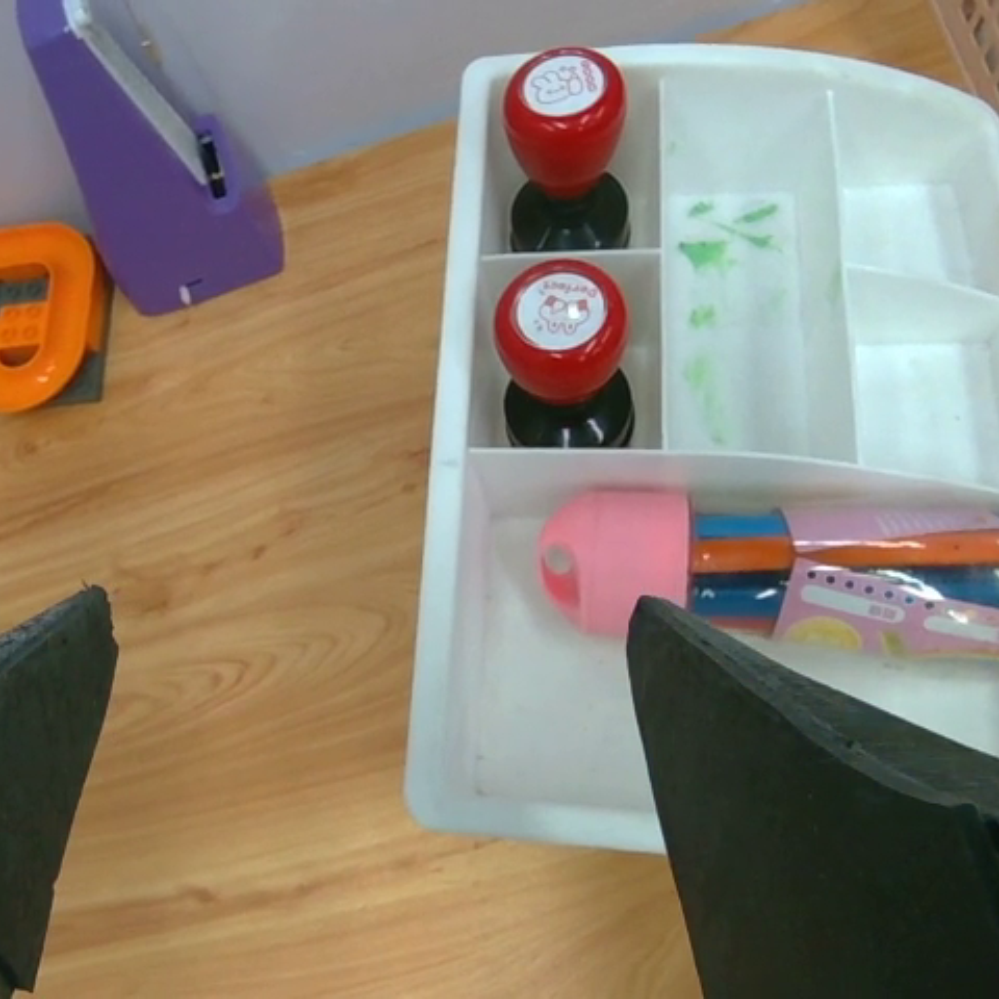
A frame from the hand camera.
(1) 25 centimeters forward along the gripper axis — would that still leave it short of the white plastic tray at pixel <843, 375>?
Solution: Nope.
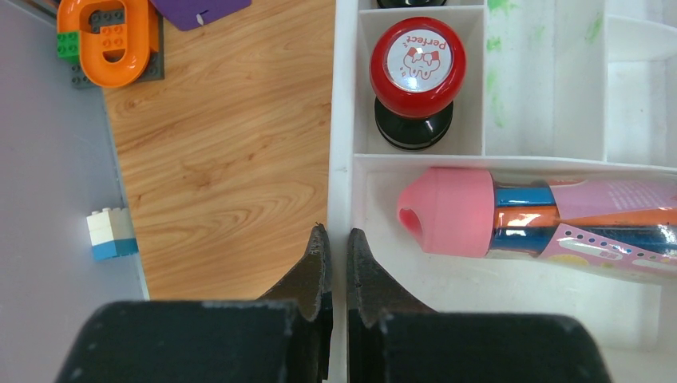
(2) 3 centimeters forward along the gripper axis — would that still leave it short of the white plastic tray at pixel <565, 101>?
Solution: Yep.
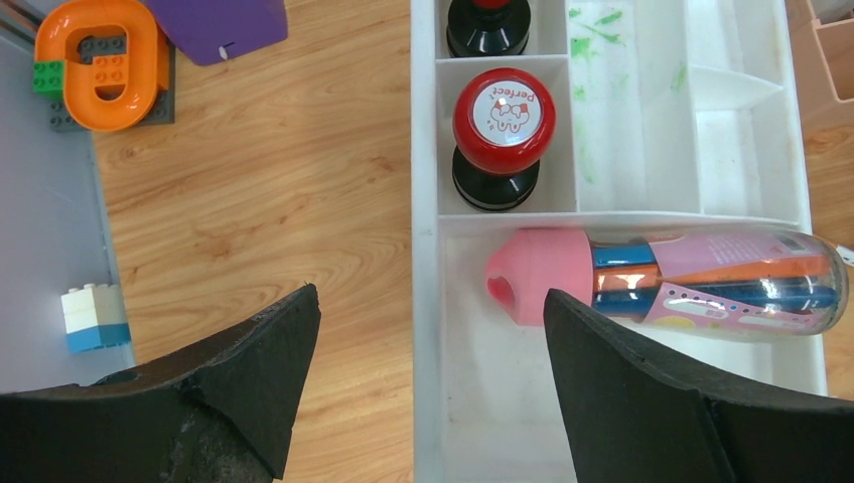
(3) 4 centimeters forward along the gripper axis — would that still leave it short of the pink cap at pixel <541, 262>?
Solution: Nope.
